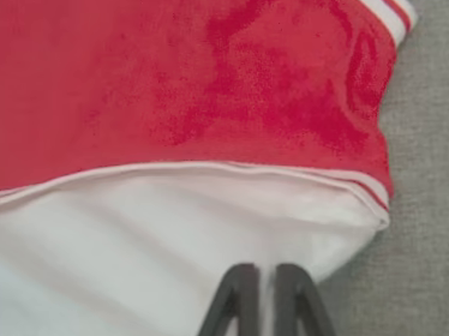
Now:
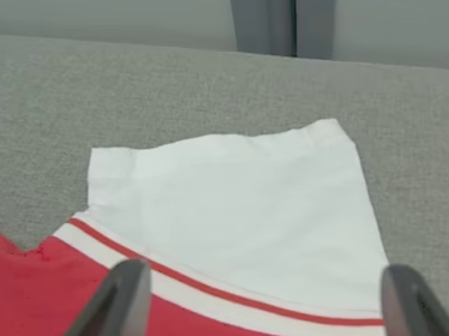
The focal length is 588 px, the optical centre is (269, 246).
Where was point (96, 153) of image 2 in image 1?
out of view
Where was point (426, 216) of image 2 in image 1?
out of view
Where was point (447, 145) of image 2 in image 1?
out of view
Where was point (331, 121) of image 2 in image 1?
out of view
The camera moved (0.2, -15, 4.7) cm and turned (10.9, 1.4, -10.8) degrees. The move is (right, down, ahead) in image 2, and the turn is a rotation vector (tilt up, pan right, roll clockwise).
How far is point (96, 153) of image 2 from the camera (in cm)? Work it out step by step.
In image 1: out of view, so can't triangulate
Depth by eye ≈ 29.6 cm
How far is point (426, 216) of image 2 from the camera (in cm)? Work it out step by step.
In image 1: out of view, so can't triangulate
Depth by eye ≈ 26.6 cm
